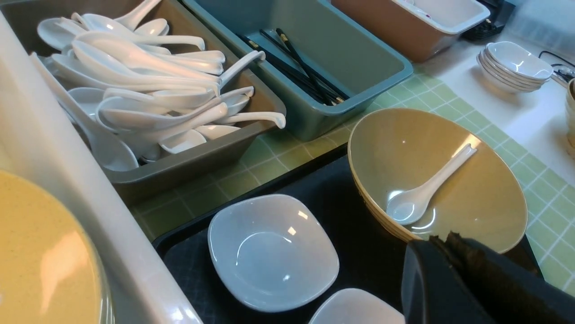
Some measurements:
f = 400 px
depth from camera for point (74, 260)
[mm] The camera is 237mm from point (74, 260).
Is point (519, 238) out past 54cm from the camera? no
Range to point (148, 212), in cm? Close to 44.6cm.
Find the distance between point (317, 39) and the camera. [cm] About 70.5cm from the camera.
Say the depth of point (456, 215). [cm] 50.6cm from the camera.
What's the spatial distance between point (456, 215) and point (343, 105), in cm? Straight line: 19.6cm.
